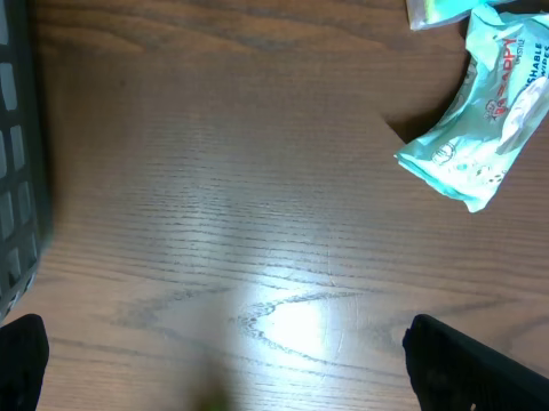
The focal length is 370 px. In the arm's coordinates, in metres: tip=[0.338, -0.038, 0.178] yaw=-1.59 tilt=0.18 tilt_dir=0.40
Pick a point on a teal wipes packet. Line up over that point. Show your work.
Teal wipes packet: pixel (525, 47)
Where the gripper would land: (240, 178)
Error right in the image ≈ 0.151 m
Error up in the image ≈ 0.086 m
Image right, in the arm's axes = (cos(yaw), sin(yaw)) = (cos(-1.59), sin(-1.59)) = (-0.019, -1.000)
Image up, in the arm's axes = (-sin(yaw), cos(yaw)) = (1.000, -0.019)
Move = error right · image right + error up · image up = 0.151 · (-0.019, -1.000) + 0.086 · (1.000, -0.019) = (0.083, -0.153) m
Target = tip + move = (0.338, -0.038) + (0.083, -0.153) = (0.421, -0.191) m
Distance to move = √(0.083² + (-0.153)²) = 0.174 m
Lined up already (within 0.02 m)? 0.174 ≥ 0.02, so no
